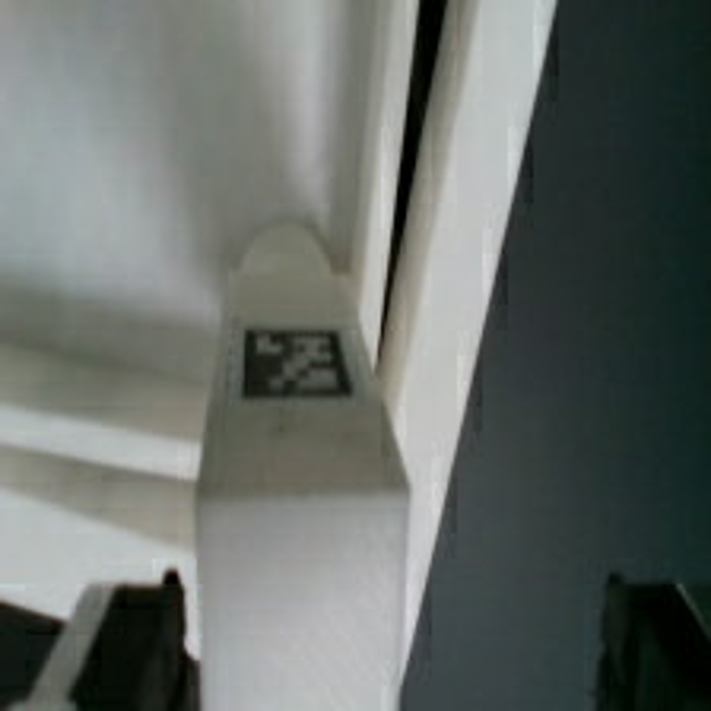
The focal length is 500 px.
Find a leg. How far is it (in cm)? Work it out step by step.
Position in the image: (303, 477)
Endpoints: (201, 465), (401, 465)
Span in pixels = 401 - 201 = 200 px
Real span: about 3.1 cm
Depth = focal length * real span / span in pixels = 500 * 3.1 / 200 = 7.8 cm
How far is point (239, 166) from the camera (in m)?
0.154
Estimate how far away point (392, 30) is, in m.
0.131
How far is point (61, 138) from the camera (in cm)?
14.5
